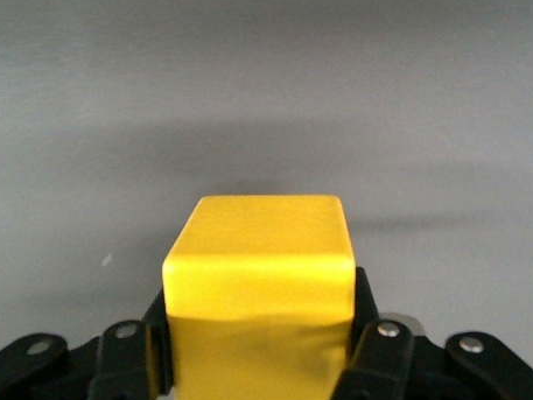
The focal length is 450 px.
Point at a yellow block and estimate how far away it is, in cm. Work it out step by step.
Position in the image: (258, 274)
Opposite edges: (166, 305), (352, 305)
Apparent span = 352 − 166 = 186 px
Real span ≈ 5.0 cm
Distance from the camera = focal length × real span / apparent span = 450 × 5.0 / 186 = 12.1 cm
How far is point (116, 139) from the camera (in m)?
0.269
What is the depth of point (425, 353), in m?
0.110
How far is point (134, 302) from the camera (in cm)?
28.6
